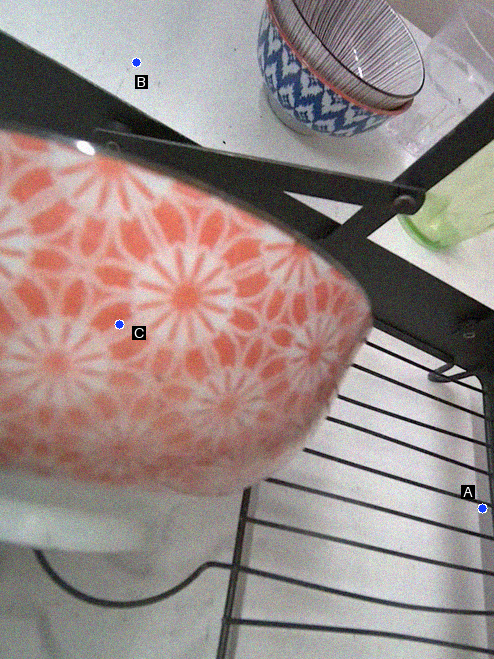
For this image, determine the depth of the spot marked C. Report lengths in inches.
Approximately 2.5 inches.

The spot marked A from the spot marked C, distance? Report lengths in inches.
Approximately 10.2 inches.

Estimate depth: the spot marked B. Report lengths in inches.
Approximately 10.9 inches.

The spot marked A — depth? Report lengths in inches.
Approximately 9.6 inches.

